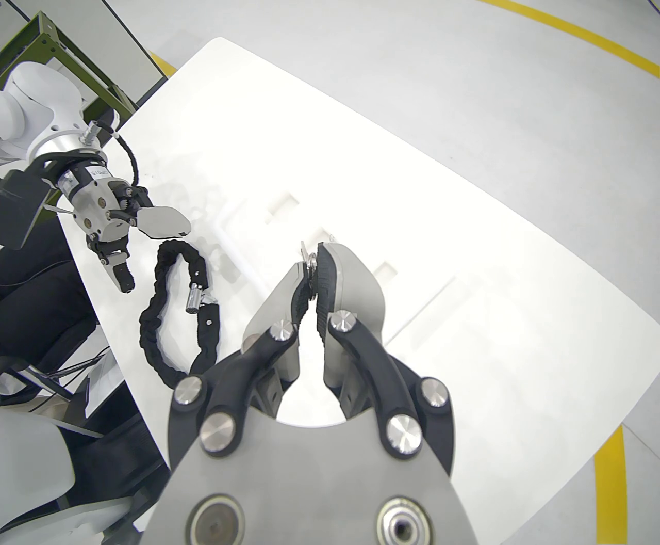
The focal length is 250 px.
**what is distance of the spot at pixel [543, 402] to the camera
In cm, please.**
~25.2 centimetres

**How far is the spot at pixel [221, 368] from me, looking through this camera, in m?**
~0.083 metres

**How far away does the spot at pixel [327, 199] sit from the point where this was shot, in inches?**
~13.9 inches

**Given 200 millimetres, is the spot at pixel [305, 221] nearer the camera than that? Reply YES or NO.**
NO

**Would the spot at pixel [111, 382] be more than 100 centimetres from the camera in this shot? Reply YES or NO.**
NO

